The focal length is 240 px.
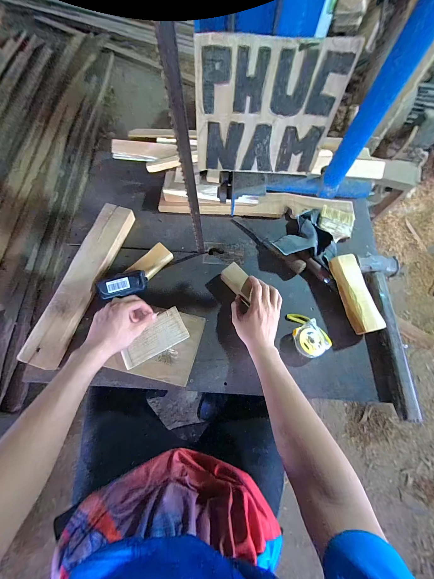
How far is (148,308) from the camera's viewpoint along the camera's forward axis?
0.487 meters

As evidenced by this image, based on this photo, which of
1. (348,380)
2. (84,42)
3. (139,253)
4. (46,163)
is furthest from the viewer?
(84,42)

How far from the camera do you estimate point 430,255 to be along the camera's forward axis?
151.7cm

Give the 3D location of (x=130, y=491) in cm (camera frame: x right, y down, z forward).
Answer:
(-15.3, 35.7, 41.7)

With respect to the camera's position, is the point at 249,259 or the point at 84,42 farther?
the point at 84,42

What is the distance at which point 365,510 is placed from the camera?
0.902 feet

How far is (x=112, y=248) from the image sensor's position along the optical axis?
1.832ft

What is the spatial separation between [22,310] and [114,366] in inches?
38.51

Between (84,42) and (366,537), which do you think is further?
(84,42)

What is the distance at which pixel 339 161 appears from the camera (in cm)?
33.6

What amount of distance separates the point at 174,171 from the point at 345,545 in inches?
27.72

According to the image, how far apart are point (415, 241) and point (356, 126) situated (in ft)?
5.578

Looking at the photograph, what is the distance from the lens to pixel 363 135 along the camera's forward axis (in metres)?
0.299

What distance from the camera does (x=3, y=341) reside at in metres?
1.050

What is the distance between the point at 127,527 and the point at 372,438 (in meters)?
1.196

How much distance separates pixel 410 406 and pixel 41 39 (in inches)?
92.10

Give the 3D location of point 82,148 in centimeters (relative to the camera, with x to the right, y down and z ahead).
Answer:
(-85.7, -89.3, 149.5)

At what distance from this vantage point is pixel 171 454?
0.460 m

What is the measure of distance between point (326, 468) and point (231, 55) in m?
0.510

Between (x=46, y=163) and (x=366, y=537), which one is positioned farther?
(x=46, y=163)

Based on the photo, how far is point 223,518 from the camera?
15.02 inches

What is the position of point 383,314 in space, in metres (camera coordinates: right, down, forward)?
(0.367, 0.055, 0.518)

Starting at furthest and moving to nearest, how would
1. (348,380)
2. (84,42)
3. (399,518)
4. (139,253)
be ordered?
1. (84,42)
2. (399,518)
3. (139,253)
4. (348,380)
